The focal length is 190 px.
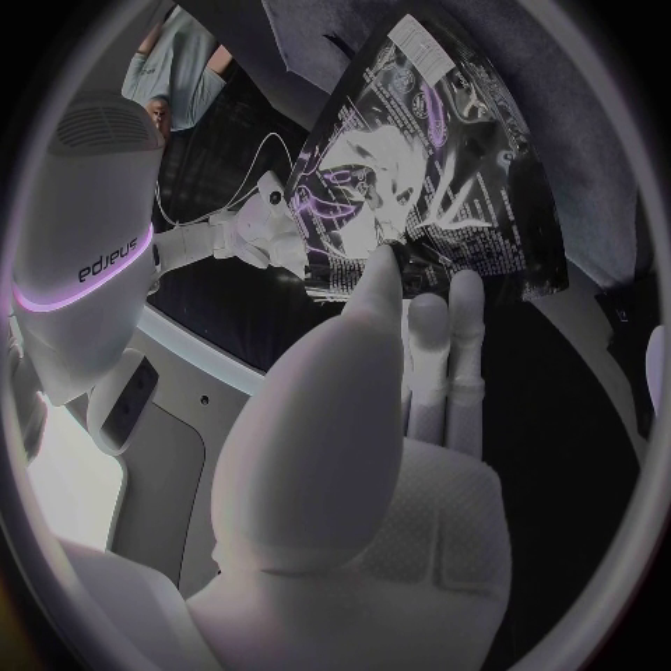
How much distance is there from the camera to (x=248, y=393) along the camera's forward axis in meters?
1.592

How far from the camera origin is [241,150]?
2.951ft

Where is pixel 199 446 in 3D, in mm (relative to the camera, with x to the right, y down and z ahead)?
(-1111, 711, 1184)

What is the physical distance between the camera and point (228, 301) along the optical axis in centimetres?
146.8

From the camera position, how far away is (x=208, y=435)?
125.8 cm

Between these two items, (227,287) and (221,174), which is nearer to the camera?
(221,174)

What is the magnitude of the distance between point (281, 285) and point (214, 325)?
0.729 m

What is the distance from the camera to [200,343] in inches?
57.93

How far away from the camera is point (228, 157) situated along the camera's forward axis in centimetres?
91.5

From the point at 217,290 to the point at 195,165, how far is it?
83.5cm

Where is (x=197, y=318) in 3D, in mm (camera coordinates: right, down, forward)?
(-1301, -139, 1480)

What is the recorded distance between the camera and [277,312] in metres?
1.559

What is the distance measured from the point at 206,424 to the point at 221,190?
1433 millimetres

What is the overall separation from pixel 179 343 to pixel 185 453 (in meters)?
0.762

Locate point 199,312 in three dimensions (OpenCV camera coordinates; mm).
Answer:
(-1272, -179, 1466)

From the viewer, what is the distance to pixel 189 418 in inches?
47.21

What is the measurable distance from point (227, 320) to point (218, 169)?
100.9 centimetres

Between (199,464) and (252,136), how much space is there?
193.9cm

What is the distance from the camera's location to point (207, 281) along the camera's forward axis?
137.6 centimetres

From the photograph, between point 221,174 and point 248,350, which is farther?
point 248,350

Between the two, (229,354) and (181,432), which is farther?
(229,354)
